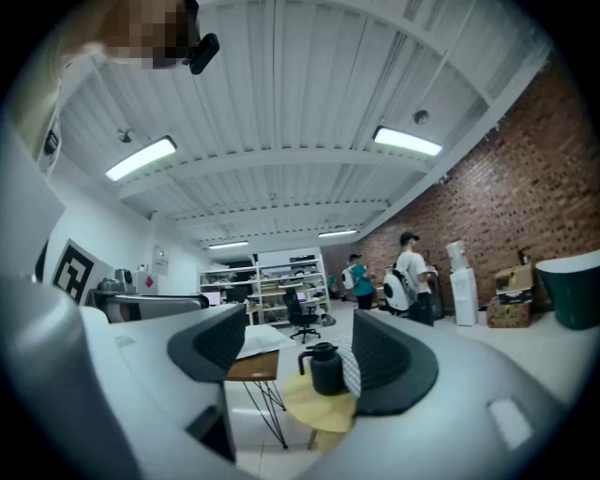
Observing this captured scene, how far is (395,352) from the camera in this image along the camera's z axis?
5.2 cm

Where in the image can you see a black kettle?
(323, 368)

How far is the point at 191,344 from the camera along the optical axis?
48mm
